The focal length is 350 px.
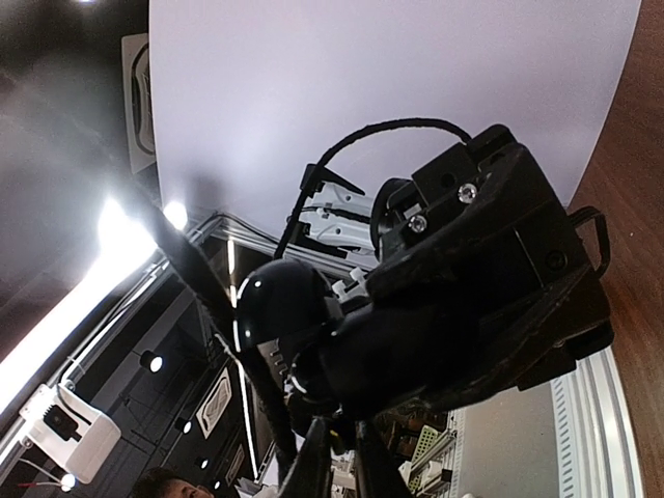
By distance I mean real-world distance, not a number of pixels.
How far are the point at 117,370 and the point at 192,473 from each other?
202.0cm

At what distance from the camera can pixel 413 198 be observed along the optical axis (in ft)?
0.498

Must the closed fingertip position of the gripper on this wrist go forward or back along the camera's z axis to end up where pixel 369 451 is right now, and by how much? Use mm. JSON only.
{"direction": "back", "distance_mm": 20}

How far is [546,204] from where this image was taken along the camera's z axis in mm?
94

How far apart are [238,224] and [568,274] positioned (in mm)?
830

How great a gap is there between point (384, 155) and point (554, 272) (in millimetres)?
594

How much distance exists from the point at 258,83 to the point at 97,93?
1689 millimetres

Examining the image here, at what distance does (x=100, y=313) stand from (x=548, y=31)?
0.917 metres

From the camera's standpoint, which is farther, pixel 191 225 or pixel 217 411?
pixel 217 411

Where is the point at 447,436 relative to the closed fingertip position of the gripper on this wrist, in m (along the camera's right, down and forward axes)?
(0.265, 0.403, 0.646)

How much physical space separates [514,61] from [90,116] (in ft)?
7.062

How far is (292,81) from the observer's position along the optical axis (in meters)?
0.621

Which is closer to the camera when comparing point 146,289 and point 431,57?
point 431,57

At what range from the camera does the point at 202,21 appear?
0.586 m

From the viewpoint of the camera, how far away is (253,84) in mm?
644

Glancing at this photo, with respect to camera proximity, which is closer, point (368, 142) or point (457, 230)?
point (457, 230)

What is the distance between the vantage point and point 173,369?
159.01 inches

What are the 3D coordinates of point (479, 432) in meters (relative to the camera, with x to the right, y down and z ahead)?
(0.289, 0.375, 0.605)

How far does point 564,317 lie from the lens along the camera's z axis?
3.04 inches

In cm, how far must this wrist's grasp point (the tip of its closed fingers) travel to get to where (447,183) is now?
10.0

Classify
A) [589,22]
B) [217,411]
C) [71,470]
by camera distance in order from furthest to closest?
[217,411] > [589,22] > [71,470]

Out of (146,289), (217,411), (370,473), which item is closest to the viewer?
(370,473)

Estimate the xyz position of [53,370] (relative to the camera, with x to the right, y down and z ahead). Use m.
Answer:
(-0.466, 0.203, 0.422)

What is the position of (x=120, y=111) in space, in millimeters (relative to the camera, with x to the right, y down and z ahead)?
(-1370, -857, 1829)

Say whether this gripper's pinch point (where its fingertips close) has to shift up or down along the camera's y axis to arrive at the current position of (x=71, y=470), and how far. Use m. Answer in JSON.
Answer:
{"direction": "down", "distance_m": 0.237}

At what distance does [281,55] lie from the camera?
0.595 meters

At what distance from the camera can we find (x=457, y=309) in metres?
0.064
